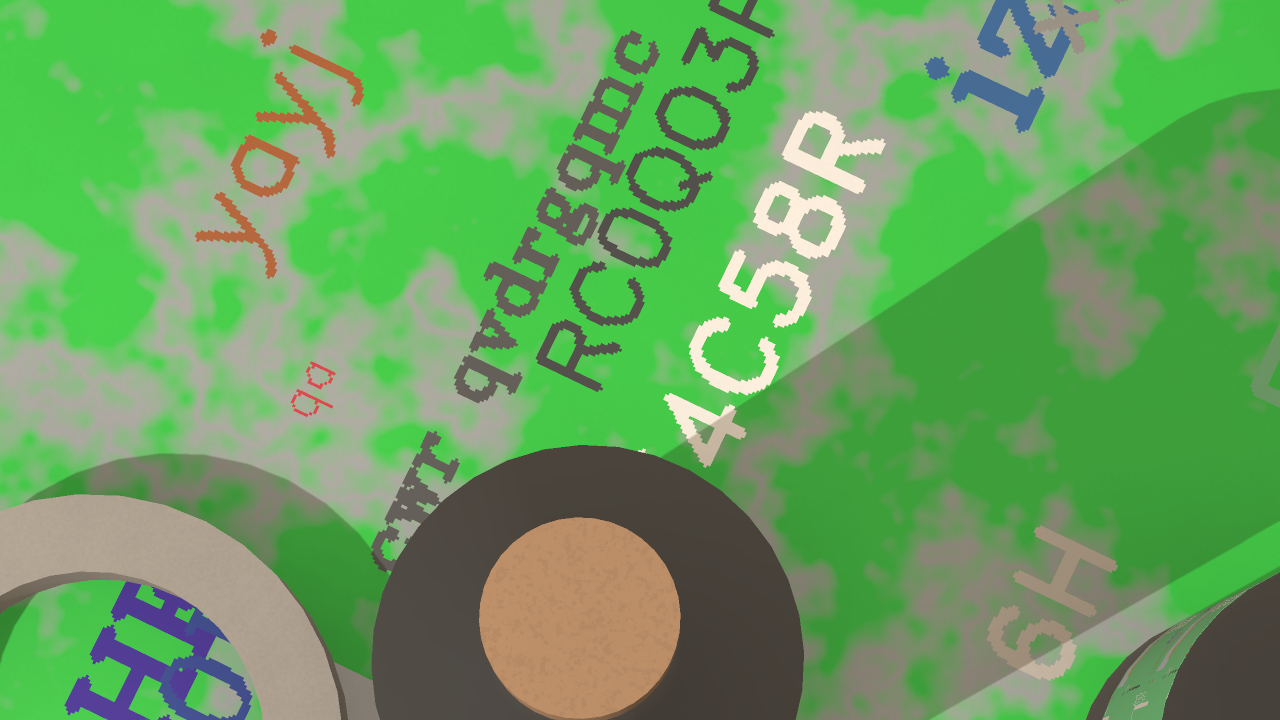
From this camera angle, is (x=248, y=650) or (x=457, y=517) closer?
(x=457, y=517)

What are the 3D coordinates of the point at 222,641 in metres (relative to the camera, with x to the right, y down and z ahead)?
(-0.091, 0.062, 0.938)

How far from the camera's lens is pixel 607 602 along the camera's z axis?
63.8cm

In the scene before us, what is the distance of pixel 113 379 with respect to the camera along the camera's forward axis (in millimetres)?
945

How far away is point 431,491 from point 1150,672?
181mm

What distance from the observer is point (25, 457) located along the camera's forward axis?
3.093ft

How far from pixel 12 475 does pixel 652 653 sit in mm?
336

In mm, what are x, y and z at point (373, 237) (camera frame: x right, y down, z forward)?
(-59, -27, 949)

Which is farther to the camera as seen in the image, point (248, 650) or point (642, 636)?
point (248, 650)

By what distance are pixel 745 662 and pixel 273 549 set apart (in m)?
0.236

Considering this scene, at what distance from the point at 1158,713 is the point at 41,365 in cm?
28.2

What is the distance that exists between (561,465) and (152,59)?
0.244 metres

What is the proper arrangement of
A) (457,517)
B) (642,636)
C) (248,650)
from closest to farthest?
1. (642,636)
2. (457,517)
3. (248,650)

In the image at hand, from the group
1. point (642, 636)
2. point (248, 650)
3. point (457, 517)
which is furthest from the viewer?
point (248, 650)

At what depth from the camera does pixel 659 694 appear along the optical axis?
0.682m

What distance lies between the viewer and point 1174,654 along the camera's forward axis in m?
0.812

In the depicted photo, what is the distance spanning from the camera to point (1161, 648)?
0.853 metres

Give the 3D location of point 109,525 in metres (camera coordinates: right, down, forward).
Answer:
(-0.114, 0.035, 0.917)

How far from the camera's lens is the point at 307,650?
0.914 m

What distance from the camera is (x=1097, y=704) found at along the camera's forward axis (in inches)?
36.32

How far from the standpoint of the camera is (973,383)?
0.945m

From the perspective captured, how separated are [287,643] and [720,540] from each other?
7.91 inches

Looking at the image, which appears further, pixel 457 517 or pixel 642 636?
pixel 457 517
